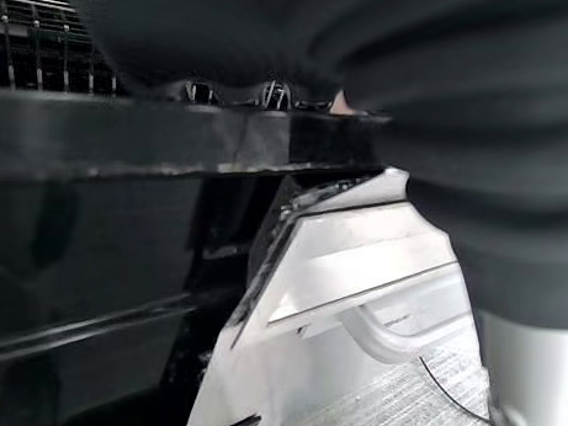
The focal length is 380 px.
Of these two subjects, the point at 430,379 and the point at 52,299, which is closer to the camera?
the point at 52,299

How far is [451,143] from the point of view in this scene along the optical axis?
0.199 feet

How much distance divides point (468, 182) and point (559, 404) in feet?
0.295

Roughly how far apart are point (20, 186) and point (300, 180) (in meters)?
0.057

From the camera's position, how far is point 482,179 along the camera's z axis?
0.059 m

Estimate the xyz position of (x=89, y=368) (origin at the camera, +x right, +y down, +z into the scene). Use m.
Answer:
(-0.067, 0.054, 0.135)

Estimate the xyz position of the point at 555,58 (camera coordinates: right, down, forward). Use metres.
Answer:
(0.033, -0.019, 0.045)

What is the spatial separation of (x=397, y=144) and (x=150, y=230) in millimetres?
69

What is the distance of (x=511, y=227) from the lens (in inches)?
2.41

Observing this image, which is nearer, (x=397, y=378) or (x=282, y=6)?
(x=282, y=6)

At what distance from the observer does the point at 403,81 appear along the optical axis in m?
0.061

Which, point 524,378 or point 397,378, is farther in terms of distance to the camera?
point 397,378

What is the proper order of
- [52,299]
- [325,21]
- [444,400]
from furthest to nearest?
[444,400]
[52,299]
[325,21]

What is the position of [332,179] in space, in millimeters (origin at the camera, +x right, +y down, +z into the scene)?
(11, -7, 84)

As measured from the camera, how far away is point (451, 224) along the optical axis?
6.9 centimetres

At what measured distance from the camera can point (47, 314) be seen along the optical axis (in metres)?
0.111

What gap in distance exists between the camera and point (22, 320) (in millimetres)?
109

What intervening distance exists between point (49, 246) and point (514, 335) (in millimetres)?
111

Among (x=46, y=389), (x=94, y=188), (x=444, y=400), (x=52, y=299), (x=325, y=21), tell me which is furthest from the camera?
(x=444, y=400)

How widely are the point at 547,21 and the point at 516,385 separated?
3.50 inches

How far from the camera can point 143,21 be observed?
7.0cm

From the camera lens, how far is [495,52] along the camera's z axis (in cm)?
4.8
